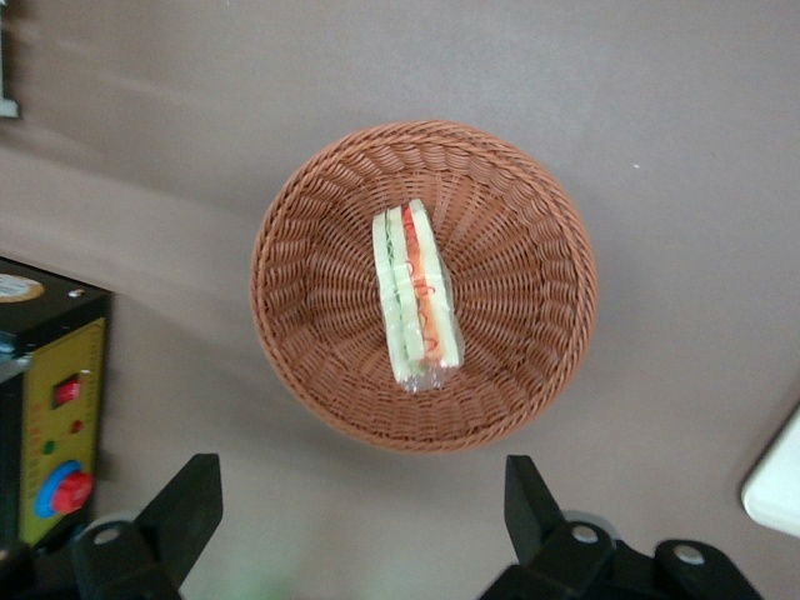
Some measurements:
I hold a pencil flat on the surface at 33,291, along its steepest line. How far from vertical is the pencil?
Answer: ~0 degrees
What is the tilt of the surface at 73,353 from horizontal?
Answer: ~89 degrees
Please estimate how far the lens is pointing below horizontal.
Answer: ~71 degrees
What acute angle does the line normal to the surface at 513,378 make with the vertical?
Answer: ~58 degrees
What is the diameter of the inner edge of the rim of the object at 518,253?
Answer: ~273 mm
